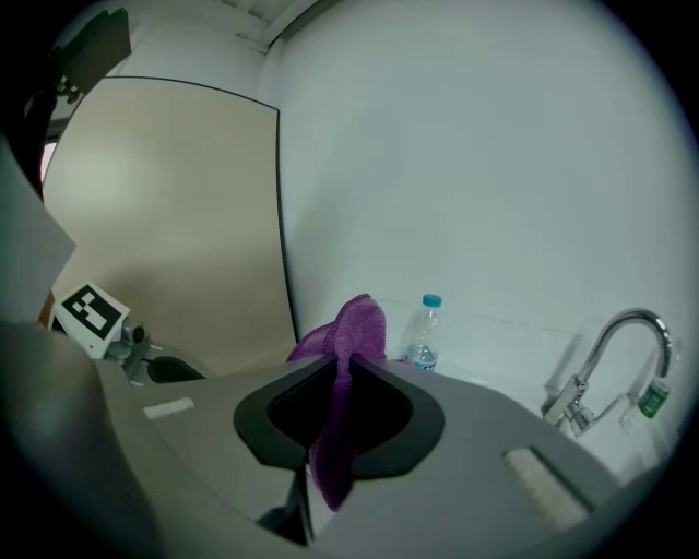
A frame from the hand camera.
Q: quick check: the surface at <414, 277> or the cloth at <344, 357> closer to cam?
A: The cloth at <344, 357>.
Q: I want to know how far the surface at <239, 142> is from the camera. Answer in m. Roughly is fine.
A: Around 0.48 meters.
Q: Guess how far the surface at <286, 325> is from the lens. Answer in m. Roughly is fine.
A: Around 0.61 meters.
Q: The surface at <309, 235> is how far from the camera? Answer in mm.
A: Around 537 millimeters.
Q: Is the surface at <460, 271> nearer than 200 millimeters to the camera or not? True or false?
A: False.
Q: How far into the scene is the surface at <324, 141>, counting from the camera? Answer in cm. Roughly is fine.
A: Around 45 centimeters.
